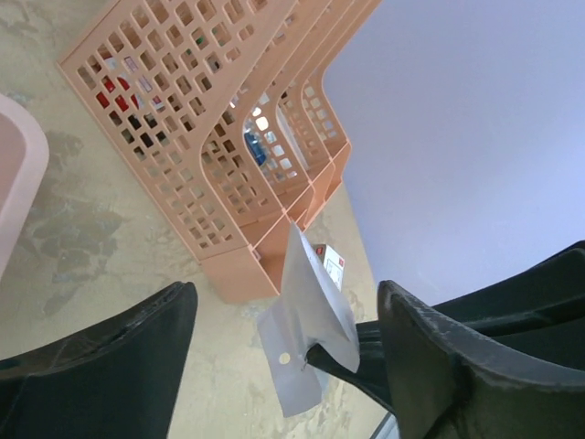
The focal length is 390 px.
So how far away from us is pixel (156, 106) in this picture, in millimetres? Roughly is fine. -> 376 millimeters
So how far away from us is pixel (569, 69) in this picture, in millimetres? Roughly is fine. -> 565 millimeters
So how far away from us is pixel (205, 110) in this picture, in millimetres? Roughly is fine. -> 368 millimeters
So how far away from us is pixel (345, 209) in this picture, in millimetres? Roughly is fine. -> 775 millimeters
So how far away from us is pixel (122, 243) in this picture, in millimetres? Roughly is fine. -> 403 millimeters
